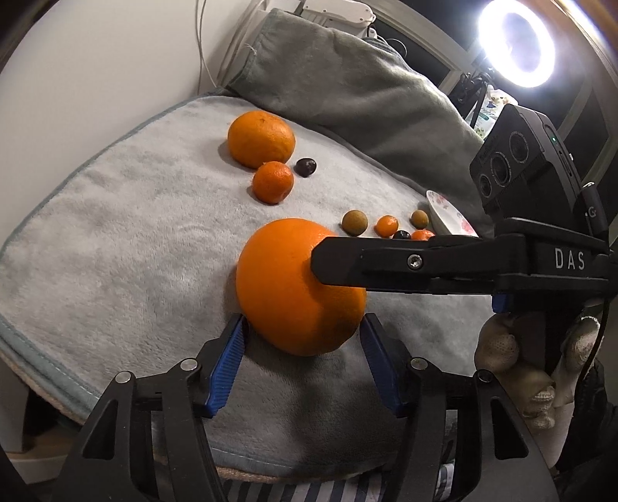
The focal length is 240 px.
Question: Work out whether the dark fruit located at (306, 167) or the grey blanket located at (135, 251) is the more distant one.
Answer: The dark fruit.

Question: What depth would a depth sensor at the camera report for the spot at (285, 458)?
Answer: 0.08 m.

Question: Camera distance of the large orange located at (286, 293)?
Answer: 0.10 m.

